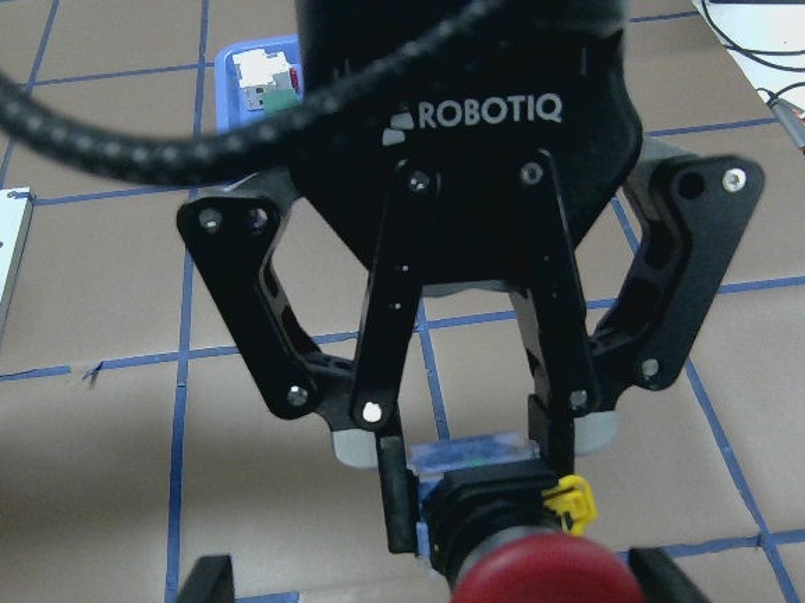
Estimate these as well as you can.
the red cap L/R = right
